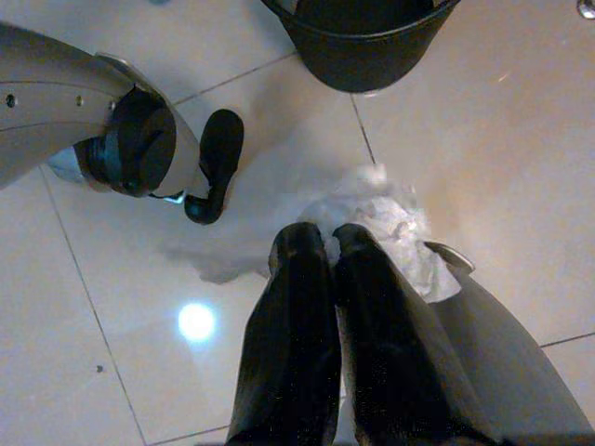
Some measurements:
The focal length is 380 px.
> Of the spot at column 497, row 26 and the crumpled white paper wad, which has the smaller depth? Answer in a sentence. Don't guess: give "null" if it isn't shown.
The crumpled white paper wad is closest.
> Please verify whether the lens is less than 40 centimeters from the spot at column 482, row 172. Answer yes or no.
no
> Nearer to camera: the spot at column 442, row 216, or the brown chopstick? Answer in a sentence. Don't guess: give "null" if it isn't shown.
null
> Distance from camera to the spot at column 207, row 97 minus distance to the spot at column 294, row 17: what is it? (in cm) Tell me briefly.
29.1 centimeters, approximately.
